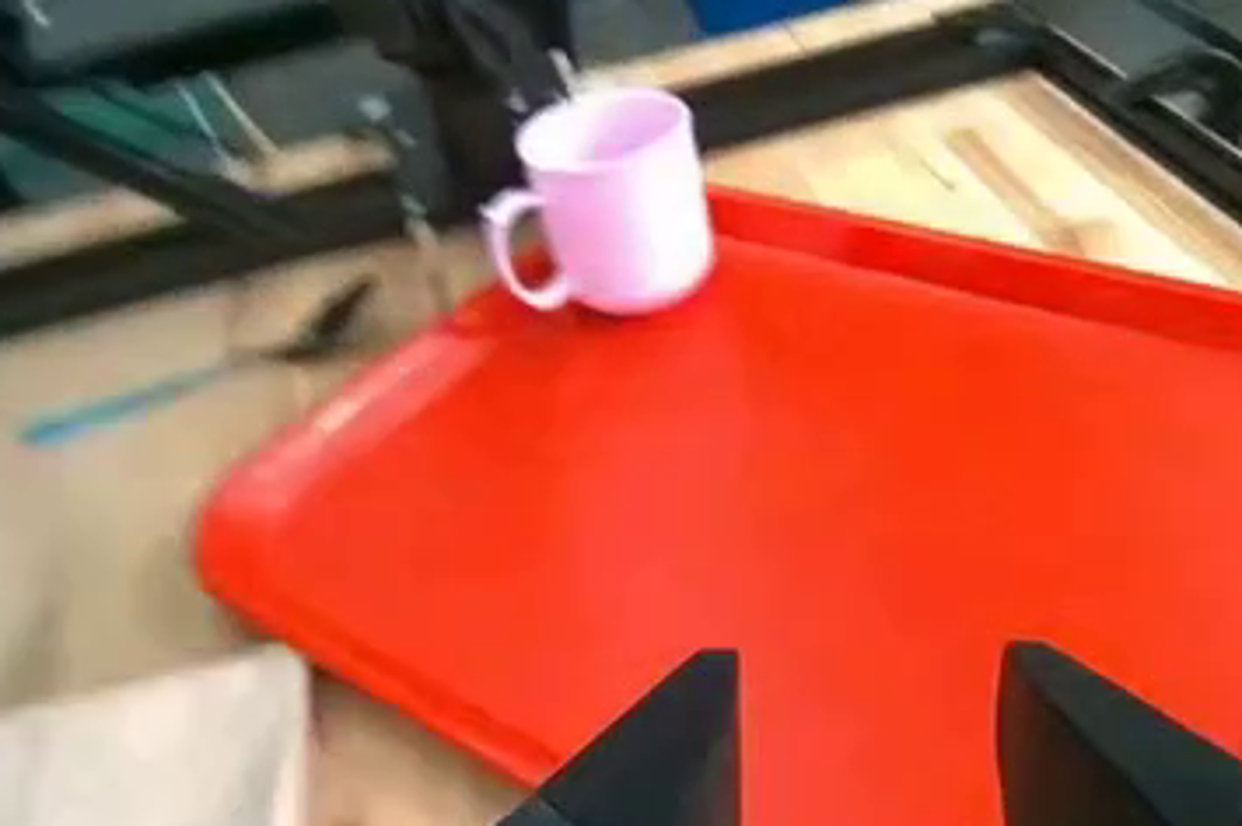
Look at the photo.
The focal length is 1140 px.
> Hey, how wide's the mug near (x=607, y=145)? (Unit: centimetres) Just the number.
10.9
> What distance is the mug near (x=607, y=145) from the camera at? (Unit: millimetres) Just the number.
587
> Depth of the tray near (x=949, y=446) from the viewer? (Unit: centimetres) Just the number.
48.8
